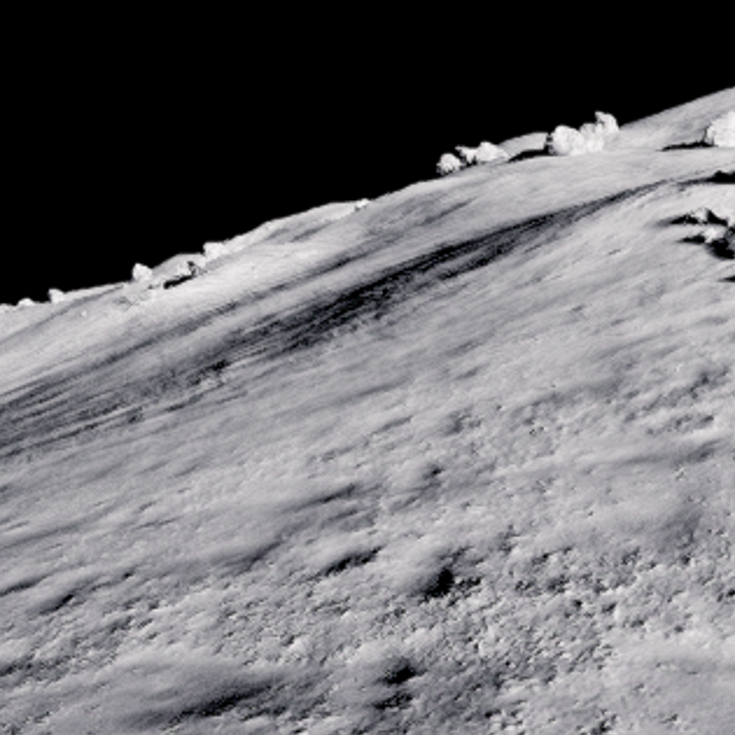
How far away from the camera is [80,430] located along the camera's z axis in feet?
58.3

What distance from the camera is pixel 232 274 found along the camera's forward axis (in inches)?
1889

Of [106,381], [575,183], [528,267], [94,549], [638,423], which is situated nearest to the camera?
[94,549]

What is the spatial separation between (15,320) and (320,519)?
183 ft

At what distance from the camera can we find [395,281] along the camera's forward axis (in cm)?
2545

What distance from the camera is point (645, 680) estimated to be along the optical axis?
17.1ft

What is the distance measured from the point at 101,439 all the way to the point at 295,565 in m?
9.55

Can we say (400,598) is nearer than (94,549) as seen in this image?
Yes

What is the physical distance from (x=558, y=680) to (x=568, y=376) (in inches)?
277

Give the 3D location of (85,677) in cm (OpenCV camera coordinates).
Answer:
(-247, 272, 597)

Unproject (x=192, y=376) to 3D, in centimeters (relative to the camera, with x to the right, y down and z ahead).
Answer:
(-499, 28, 2085)

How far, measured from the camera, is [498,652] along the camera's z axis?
571 centimetres

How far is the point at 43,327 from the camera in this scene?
4863 centimetres

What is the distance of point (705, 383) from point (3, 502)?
1095cm

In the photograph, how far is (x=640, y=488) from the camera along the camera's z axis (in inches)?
318

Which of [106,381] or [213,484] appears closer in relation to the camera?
[213,484]

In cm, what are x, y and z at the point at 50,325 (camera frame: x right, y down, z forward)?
(-2132, -288, 4828)

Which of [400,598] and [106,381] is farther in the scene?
[106,381]

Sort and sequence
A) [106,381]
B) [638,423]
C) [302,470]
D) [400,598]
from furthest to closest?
[106,381], [302,470], [638,423], [400,598]

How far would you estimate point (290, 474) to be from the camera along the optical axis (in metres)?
10.3

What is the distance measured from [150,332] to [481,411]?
31555 millimetres

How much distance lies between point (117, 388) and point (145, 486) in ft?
46.6

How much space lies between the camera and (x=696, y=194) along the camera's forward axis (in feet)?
72.8
